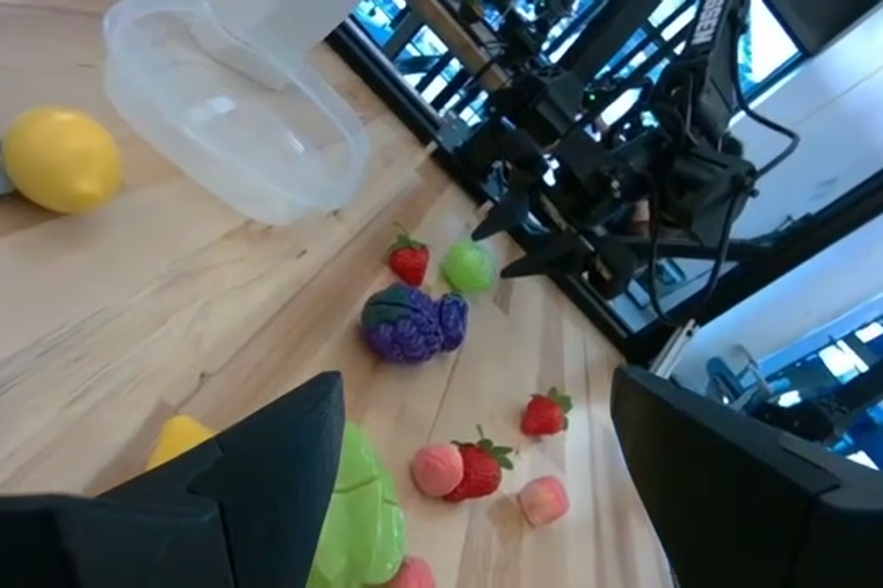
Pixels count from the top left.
A laser rangefinder at the camera fires one pulse that strikes both the yellow toy lemon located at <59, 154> and the red strawberry located at <543, 422>. Does the reflection off the yellow toy lemon come back later? Format: JSON
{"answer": "no"}
Because of the yellow toy lemon, which side of the frame is the risky lane, right or left? Format: JSON
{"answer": "left"}
Scanning the photo from top to bottom, which of the red strawberry located at <543, 422> or the yellow toy lemon would you reach last? Format: JSON
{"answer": "the red strawberry"}
To get the yellow toy lemon centred in the shot as soon as possible, should the camera turn left or right? Format: JSON
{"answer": "left"}
If a ripple spread out evenly in all directions from the camera, which object would it pass first, the red strawberry located at <543, 422> or the yellow toy lemon? Format: JSON
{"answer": "the yellow toy lemon"}
